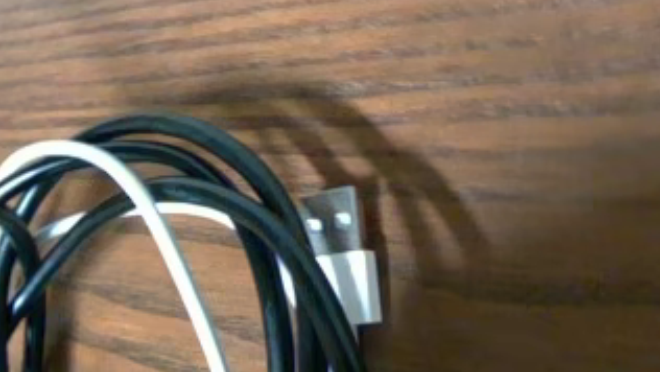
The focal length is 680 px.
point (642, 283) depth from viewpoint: 0.107 m
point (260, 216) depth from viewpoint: 0.116 m
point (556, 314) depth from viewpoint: 0.112 m
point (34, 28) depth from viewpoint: 0.196 m
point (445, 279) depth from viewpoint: 0.122 m
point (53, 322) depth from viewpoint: 0.166 m
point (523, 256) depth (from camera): 0.116 m
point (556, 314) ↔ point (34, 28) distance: 0.164 m
